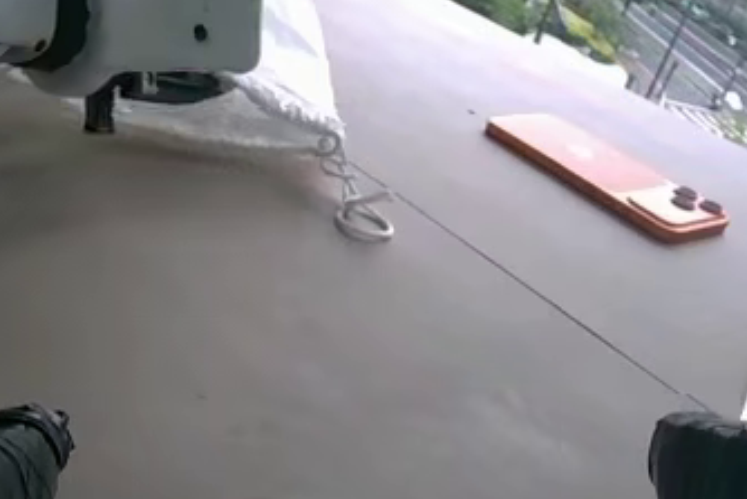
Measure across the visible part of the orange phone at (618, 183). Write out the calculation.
Actual size ≈ 15.9 cm
Endpoints: (493, 116), (713, 234)
Size in the image = sqrt((713 - 493)^2 + (234 - 116)^2) = 250 px
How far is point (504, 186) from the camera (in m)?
0.507
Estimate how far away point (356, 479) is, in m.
0.277
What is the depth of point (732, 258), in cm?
48.8
